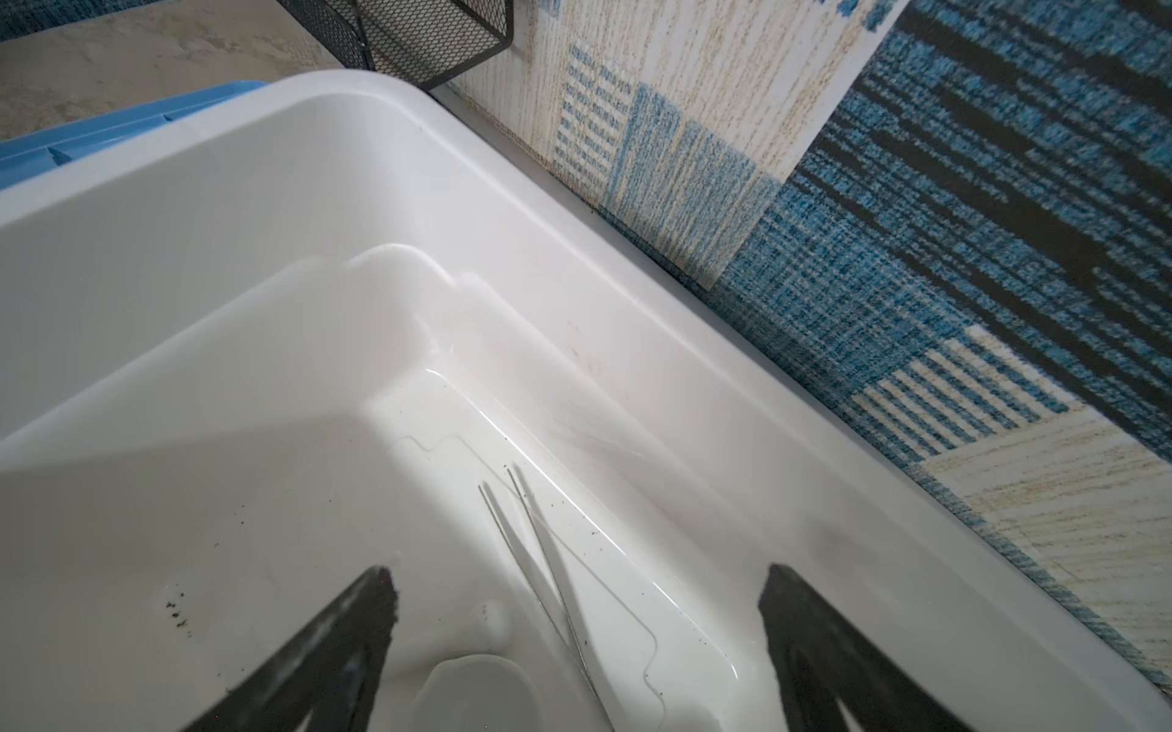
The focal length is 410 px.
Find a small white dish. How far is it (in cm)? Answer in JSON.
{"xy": [476, 691], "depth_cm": 19.7}
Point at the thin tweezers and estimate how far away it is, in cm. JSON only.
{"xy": [552, 575], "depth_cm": 23.9}
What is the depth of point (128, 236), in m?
0.129
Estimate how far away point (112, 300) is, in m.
0.134
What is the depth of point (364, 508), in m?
0.243
